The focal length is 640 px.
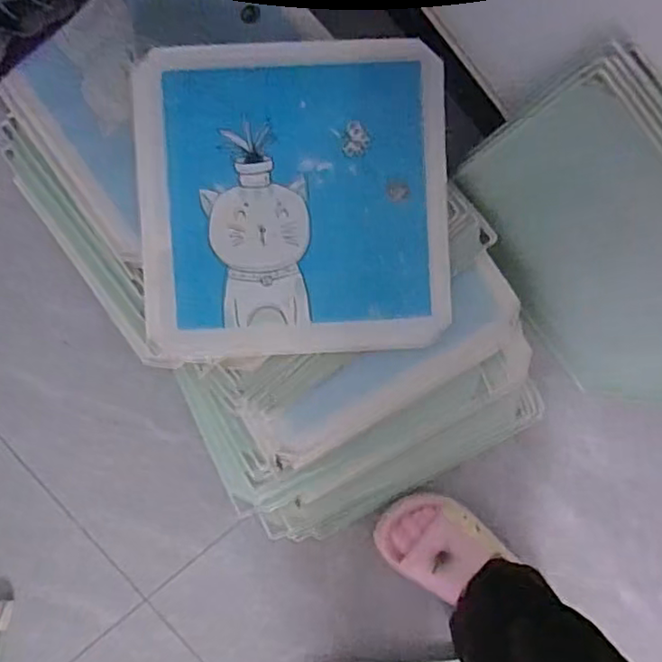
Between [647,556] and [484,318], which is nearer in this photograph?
[484,318]

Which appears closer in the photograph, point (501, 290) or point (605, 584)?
point (501, 290)

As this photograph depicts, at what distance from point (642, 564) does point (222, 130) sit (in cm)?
79.6

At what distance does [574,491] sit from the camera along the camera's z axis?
0.87 metres

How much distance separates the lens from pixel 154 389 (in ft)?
2.73

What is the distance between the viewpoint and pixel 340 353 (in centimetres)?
74.3

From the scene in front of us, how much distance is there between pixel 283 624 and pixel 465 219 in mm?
599

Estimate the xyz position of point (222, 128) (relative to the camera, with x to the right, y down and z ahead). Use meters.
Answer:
(-0.123, -0.229, 0.723)

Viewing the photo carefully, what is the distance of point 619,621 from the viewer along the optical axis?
0.90 metres

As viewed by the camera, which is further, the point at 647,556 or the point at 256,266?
the point at 647,556

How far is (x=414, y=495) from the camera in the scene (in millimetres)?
827

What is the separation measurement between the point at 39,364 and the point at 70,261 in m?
0.14

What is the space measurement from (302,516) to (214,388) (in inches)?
7.89

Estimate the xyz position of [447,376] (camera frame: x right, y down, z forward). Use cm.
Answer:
(14.0, 5.5, 76.9)

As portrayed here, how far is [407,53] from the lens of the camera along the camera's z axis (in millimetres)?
719

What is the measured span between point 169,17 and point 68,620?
785 millimetres

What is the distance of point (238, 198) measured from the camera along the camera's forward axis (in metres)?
0.72

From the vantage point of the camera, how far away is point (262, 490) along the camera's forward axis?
781 millimetres

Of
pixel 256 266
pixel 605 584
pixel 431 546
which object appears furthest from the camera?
pixel 605 584

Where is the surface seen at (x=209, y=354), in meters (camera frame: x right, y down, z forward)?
(-0.139, 0.027, 0.734)

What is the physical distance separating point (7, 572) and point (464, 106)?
0.82 meters

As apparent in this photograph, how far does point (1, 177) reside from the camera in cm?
80.7

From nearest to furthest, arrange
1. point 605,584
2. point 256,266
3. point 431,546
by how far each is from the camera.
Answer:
point 256,266, point 431,546, point 605,584
